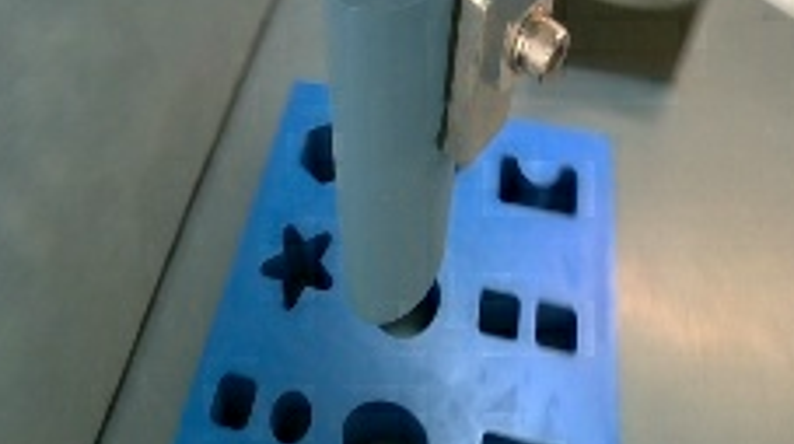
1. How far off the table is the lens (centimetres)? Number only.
34.0
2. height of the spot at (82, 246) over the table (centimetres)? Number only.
4.6
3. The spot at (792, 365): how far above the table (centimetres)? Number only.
0.0
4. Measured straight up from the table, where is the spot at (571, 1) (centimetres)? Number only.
5.0
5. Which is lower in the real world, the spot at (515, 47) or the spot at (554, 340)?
spot at (554, 340)
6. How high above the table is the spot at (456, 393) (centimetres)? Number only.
4.9
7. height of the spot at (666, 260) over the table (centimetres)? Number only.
0.0
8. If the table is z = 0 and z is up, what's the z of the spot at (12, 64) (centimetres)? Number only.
10.7
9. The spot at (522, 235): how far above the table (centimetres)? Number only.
4.9
